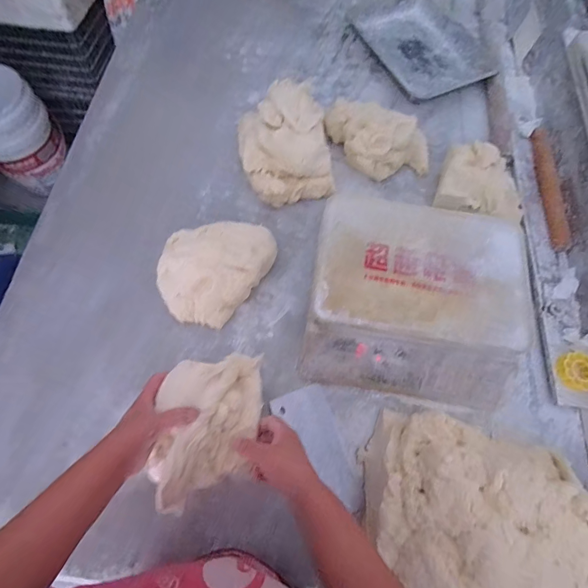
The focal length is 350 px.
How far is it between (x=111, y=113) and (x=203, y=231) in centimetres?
40.1

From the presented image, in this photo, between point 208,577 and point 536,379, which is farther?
point 536,379

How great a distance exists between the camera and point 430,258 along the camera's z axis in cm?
57.1

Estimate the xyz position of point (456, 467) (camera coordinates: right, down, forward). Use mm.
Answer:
(198, 211, 429)

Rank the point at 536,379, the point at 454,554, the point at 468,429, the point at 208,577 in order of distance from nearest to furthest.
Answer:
1. the point at 208,577
2. the point at 454,554
3. the point at 468,429
4. the point at 536,379

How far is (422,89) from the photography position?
85.3 cm

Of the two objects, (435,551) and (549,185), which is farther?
(549,185)

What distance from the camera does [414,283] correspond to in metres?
0.55

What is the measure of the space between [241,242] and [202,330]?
0.17 metres

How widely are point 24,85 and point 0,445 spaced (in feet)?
4.78

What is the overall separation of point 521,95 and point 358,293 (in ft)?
2.55

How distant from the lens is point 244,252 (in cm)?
59.5

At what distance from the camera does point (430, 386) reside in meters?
0.57

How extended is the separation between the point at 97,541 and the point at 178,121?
782mm

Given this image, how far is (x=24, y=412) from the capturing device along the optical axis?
0.55 meters

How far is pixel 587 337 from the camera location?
2.001ft

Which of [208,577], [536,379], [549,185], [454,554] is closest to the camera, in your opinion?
[208,577]

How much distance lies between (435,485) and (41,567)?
0.42m

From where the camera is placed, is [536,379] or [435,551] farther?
[536,379]

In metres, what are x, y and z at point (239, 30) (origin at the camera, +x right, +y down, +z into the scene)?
(-0.141, -0.680, 0.908)

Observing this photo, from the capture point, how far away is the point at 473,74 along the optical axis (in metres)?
0.86

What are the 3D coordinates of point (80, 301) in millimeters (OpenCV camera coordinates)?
(-379, 13, 624)

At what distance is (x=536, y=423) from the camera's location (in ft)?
1.92
